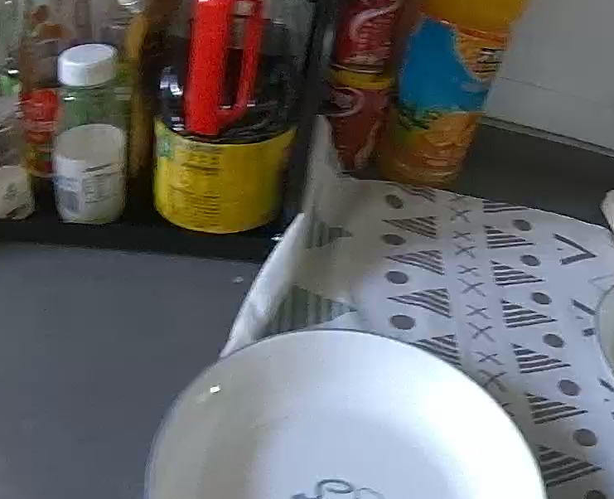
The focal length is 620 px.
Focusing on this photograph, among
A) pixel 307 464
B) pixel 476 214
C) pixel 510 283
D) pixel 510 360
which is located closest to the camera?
pixel 307 464

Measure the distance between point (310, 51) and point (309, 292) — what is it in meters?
0.177

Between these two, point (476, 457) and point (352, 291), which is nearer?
point (476, 457)

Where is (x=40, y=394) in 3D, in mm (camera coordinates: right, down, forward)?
(-175, 85, 364)

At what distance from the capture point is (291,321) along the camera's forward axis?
435 mm

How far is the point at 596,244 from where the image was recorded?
56.4 cm

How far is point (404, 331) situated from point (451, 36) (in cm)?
24.9

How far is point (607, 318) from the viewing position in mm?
452

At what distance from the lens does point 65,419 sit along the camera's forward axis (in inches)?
13.92

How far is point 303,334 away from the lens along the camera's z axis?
1.194 feet

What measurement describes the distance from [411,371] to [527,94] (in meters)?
0.386

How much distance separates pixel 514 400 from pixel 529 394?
0.018 metres

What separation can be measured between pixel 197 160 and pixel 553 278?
0.320 metres

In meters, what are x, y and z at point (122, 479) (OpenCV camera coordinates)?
(-0.111, 0.128, 0.329)

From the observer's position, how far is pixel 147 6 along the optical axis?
0.407 meters

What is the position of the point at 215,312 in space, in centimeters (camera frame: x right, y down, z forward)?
(-6.6, 4.3, 43.8)

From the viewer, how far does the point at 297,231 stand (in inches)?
17.26

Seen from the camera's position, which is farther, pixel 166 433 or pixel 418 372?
pixel 418 372

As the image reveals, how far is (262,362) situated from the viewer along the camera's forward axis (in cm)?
35.7

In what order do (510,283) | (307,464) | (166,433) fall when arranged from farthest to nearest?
(510,283), (307,464), (166,433)

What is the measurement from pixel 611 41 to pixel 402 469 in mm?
491

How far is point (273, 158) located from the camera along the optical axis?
1.420ft
